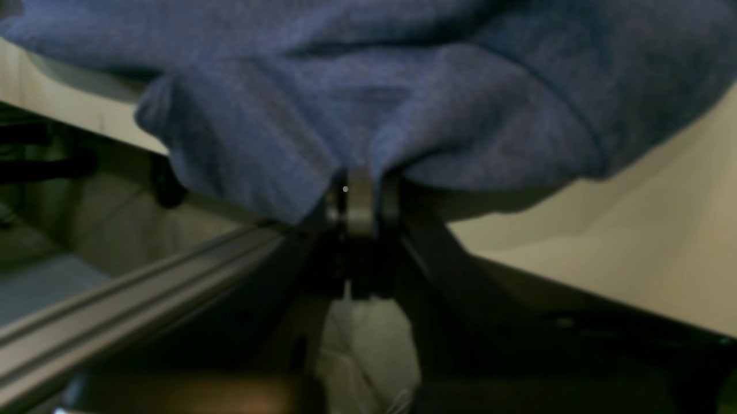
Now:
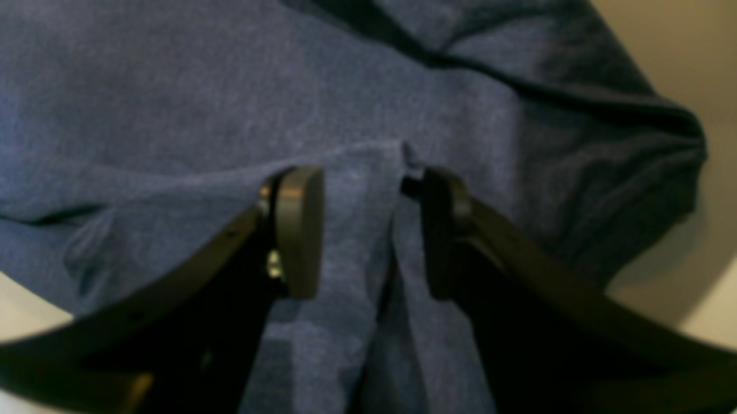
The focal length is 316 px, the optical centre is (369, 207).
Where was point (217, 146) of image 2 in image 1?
out of view
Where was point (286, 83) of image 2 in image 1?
out of view
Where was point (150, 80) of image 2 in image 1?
out of view
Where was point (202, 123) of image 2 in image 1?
out of view
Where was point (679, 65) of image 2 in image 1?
out of view
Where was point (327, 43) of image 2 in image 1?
out of view
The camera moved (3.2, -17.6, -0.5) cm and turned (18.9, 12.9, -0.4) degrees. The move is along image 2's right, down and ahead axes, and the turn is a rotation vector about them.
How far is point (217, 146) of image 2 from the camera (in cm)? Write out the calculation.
Same point in image 1: out of view, so can't triangulate
Depth by eye ~ 15.8 cm
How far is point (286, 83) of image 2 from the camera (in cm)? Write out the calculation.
Same point in image 1: out of view, so can't triangulate
Depth by eye ~ 15.8 cm
